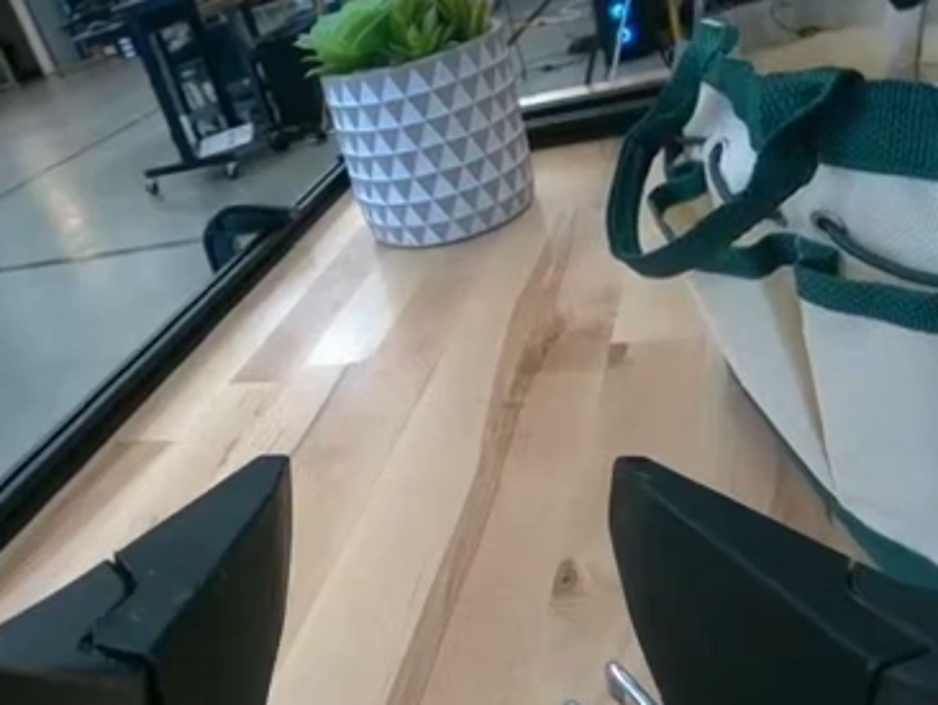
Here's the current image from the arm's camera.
### What's the along-axis gap between the gripper tips and the bag seen at [926, 234]?
(a) 7.9 cm
(b) 5.6 cm
(c) 11.0 cm
(d) 4.0 cm
(a)

### Lateral offset, tool tip to the bag seen at [926, 234]?
(a) right: 10.7 cm
(b) left: 10.7 cm
(a)

### Determine the vertical component, in the gripper camera image, of the bag seen at [926, 234]'s offset from the gripper's pointing line.
Up: 1.7 cm.

